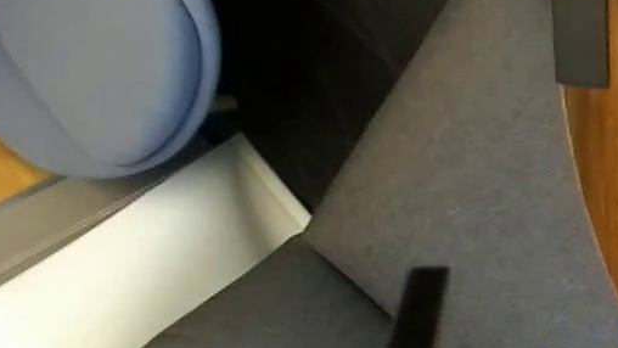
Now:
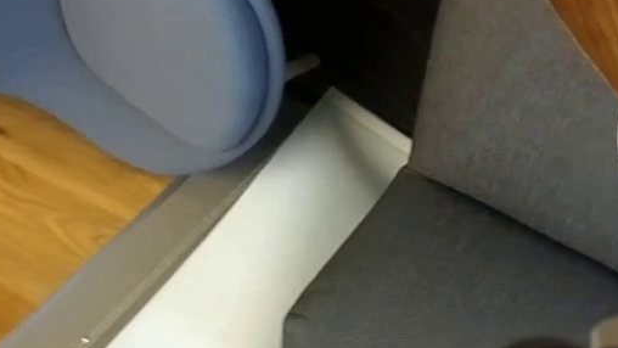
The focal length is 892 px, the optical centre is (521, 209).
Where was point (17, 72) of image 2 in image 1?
out of view
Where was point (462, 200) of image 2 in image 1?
[347, 284]
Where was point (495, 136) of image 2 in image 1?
[401, 235]
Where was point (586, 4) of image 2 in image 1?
[612, 203]
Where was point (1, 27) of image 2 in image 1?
out of view
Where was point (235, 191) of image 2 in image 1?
[111, 207]
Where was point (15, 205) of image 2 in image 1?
out of view
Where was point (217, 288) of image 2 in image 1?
[61, 301]
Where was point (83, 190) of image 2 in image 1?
out of view
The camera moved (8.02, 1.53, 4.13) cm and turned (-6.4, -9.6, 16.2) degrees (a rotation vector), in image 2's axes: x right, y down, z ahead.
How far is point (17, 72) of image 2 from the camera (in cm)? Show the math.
Same point in image 1: out of view, so can't triangulate
Depth by eye ≈ 169.8 cm
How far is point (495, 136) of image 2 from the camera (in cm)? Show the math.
Same point in image 1: (401, 235)
Lens distortion: small
With the camera's turn undone = (401, 235) rotated by (6.4, 9.6, -16.2) degrees = (547, 148)
Shift in x = 547 − 495 = 52 px
Pixels from centre = 547 − 521 = 26 px
Depth = (focal length × move right − pixels from centre × move ahead) ÷ shift = (892 × 8.02 − 26 × 4.13) ÷ 52 = (7153.84 − 107.38) ÷ 52 = 7046.46 ÷ 52 = 135.5 cm
